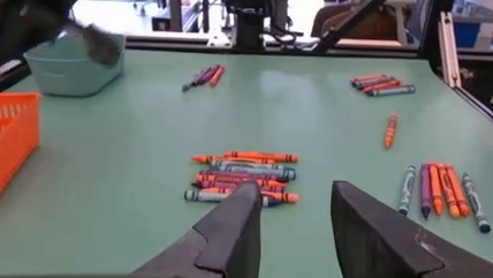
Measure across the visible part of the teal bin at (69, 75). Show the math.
Real size ≈ 14.2 cm
Edge pixels: (29, 65), (122, 65)
Apparent size = 122 - 29 = 93 px
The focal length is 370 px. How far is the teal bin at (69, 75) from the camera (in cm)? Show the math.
Depth = focal length × real size / apparent size = 370 × 14.2 / 93 = 56.5 cm
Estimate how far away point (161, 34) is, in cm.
88.5
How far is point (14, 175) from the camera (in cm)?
38.9
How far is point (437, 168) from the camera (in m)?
0.414
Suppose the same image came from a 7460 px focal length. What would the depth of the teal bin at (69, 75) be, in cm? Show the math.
Depth = focal length × real size / apparent size = 7460 × 14.2 / 93 = 1139.1 cm
